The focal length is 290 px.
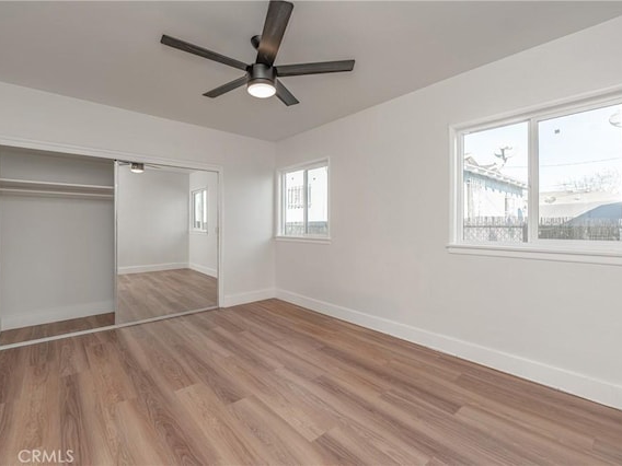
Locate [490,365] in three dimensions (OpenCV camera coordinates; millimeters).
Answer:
(1520, 1134, 2514)

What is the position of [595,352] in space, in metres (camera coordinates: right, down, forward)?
(1.98, 0.84, 2.08)

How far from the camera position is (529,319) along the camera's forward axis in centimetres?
234

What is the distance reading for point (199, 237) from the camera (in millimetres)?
4376

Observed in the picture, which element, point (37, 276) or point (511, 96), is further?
point (37, 276)

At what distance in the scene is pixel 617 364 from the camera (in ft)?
6.57

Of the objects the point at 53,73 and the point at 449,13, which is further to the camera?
the point at 53,73

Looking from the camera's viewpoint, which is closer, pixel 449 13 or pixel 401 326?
pixel 449 13

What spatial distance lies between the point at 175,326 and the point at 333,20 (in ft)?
11.4

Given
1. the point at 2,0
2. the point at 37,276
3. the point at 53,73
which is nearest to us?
the point at 2,0

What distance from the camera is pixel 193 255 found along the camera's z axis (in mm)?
4419

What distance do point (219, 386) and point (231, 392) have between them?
13 centimetres

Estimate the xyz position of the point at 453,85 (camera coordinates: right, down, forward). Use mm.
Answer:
(1319, -1365, 2726)

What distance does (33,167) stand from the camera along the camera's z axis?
3337mm

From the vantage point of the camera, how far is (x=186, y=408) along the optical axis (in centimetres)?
190

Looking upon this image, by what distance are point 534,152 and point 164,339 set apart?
386 centimetres

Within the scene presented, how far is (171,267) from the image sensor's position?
431cm

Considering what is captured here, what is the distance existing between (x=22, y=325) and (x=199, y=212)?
244 centimetres

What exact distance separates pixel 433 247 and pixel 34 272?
15.0ft

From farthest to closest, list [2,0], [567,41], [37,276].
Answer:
[37,276] → [567,41] → [2,0]

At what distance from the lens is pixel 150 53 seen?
229 centimetres

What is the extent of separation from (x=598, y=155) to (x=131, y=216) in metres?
4.69

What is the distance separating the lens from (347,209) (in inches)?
147
